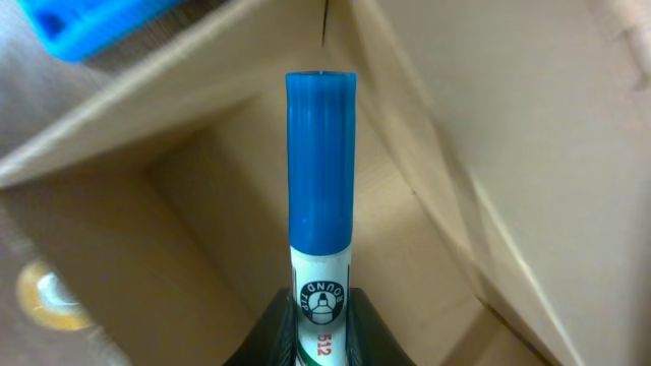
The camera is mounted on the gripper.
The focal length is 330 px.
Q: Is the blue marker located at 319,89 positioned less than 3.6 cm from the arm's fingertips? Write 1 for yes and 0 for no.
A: 0
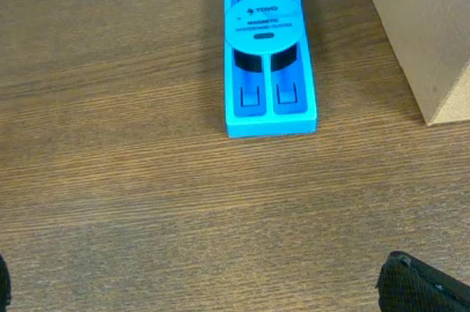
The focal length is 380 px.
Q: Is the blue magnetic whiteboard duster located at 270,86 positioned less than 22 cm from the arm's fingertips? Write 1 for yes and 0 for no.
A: 1
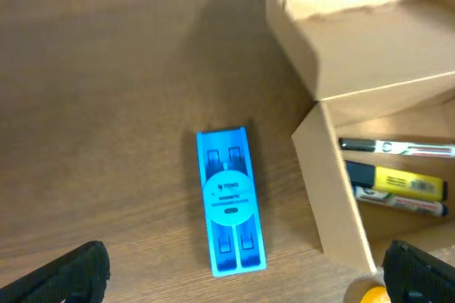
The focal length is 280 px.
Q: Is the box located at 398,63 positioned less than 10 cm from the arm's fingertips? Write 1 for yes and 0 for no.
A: 0
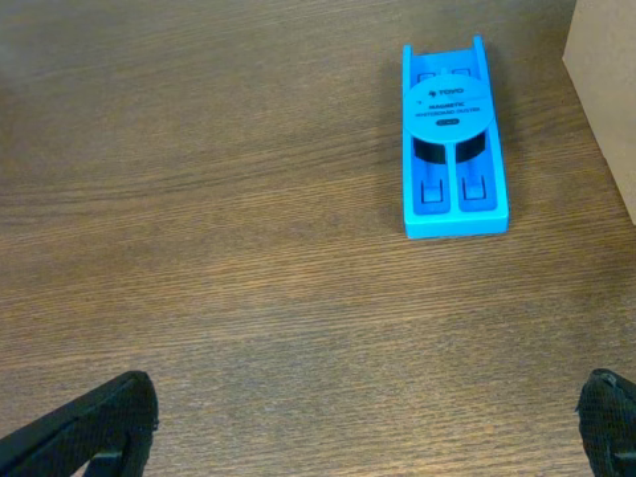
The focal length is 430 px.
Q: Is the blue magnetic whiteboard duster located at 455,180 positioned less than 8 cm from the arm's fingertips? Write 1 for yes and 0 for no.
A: 0
